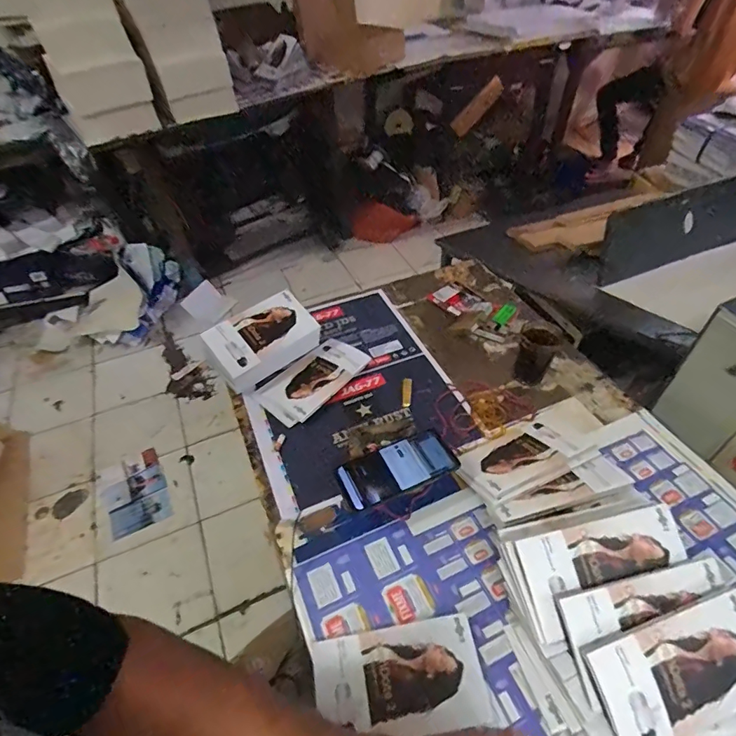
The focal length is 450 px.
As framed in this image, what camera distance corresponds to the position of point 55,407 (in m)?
1.81

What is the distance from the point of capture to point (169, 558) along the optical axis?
1.34 m

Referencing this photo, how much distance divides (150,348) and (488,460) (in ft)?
5.97

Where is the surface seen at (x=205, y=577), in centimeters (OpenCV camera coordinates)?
(-47.2, 60.6, 130.7)

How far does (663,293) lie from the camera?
1067 millimetres

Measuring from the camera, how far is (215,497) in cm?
145.4

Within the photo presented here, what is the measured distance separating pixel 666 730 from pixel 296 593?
38.8 centimetres

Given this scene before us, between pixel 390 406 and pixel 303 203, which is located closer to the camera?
pixel 390 406

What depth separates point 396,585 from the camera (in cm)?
55.3

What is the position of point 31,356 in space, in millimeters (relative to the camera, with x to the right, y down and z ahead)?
(-1544, -53, 2074)

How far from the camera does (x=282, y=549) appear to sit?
586 mm

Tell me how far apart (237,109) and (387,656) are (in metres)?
1.83

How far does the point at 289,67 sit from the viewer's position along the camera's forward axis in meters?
1.71

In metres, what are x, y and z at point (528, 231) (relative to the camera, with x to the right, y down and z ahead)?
(0.516, -0.437, 1.447)

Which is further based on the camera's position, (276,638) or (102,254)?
(102,254)

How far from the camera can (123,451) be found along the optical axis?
1614 mm

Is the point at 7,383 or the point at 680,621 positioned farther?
the point at 7,383

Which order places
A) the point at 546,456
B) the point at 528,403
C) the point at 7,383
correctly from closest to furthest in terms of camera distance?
the point at 546,456, the point at 528,403, the point at 7,383

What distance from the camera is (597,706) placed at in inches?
16.88

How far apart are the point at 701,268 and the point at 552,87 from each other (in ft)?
5.96

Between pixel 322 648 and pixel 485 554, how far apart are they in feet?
0.74

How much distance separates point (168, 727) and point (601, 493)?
0.51 m

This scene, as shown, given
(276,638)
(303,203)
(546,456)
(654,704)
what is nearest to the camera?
(654,704)
